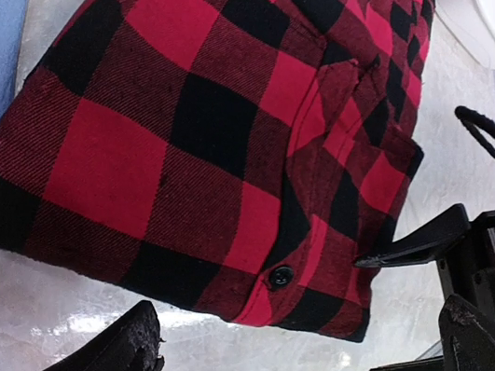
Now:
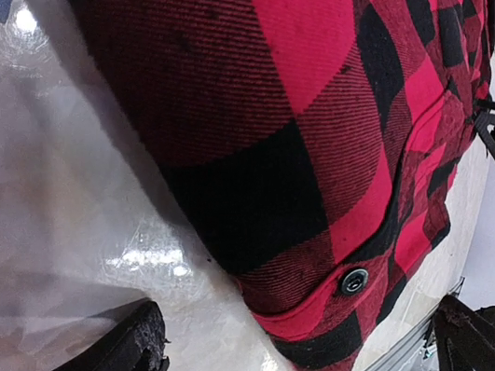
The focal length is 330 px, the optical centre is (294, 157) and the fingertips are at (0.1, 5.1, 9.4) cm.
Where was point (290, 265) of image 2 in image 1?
[217, 291]
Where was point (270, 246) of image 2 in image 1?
[192, 291]
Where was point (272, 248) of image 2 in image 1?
[194, 291]
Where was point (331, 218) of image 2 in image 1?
[218, 260]
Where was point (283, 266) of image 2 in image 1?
[212, 294]
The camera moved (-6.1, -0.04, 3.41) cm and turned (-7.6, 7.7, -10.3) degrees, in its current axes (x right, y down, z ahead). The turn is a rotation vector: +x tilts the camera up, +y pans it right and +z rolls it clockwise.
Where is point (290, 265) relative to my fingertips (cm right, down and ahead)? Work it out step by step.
Match in image 1: (217, 291)
Lens distortion: too large to triangulate
Depth ≈ 9.3 cm
Right of the camera = (x − centre x) × depth ÷ focal length = (290 − 294) × 9.3 ÷ 330 = -0.1 cm
Down from the camera = (y − centre y) × depth ÷ focal length = (265 − 157) × 9.3 ÷ 330 = 3.0 cm
Offset = (right, down, depth) − fingertips = (-0.1, 3.0, 9.3) − (0.1, 5.1, 9.4) = (-0.2, -2.1, -0.1) cm
If I closed now, would that point be between the fingertips? maybe
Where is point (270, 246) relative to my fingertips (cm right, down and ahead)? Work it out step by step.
Match in image 1: (192, 291)
Lens distortion: too large to triangulate
Depth ≈ 8.8 cm
Right of the camera = (x − centre x) × depth ÷ focal length = (270 − 294) × 8.8 ÷ 330 = -0.6 cm
Down from the camera = (y − centre y) × depth ÷ focal length = (246 − 157) × 8.8 ÷ 330 = 2.4 cm
Offset = (right, down, depth) − fingertips = (-0.6, 2.4, 8.8) − (0.1, 5.1, 9.4) = (-0.7, -2.7, -0.6) cm
If I closed now, would that point be between the fingertips? no
